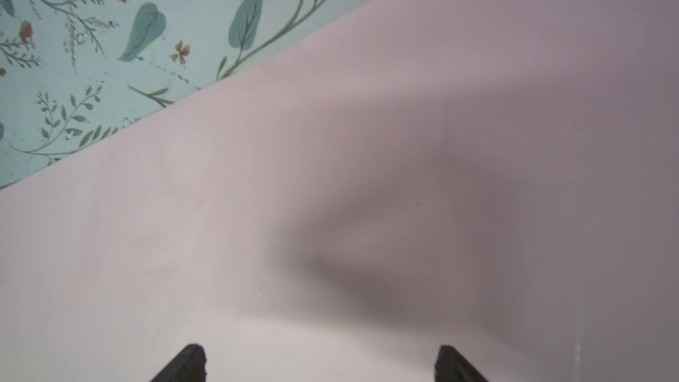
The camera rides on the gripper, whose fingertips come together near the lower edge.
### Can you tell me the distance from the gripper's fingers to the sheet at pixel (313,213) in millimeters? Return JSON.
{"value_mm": 55}

